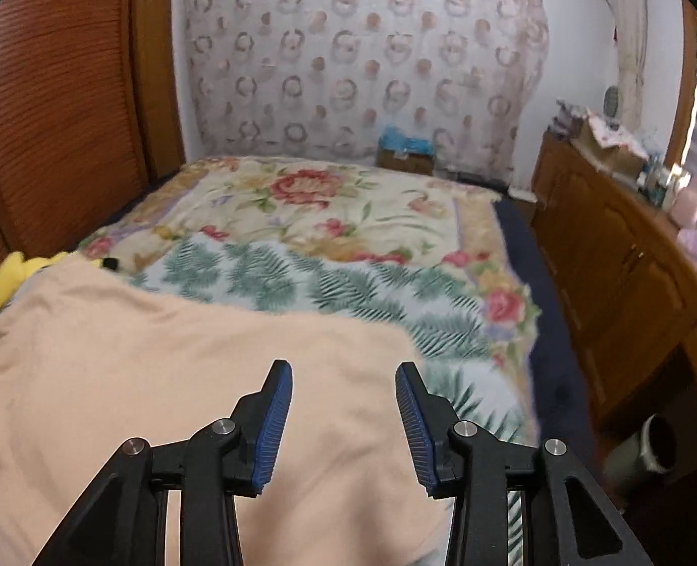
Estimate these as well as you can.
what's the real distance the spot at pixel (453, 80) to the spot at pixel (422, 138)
The 3D distance between the spot at pixel (453, 80) and the spot at pixel (422, 138) comes to 41.8 cm.
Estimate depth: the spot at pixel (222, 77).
Measured from the camera, the spot at pixel (222, 77) is 157.6 cm away.
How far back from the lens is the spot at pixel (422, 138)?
The spot at pixel (422, 138) appears at a camera distance of 168.5 cm.
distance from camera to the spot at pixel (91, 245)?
The spot at pixel (91, 245) lies at roughly 67.6 cm from the camera.
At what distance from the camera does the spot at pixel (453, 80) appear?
From the lens, the spot at pixel (453, 80) is about 143.0 cm away.
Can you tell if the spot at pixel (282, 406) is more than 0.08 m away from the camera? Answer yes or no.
yes
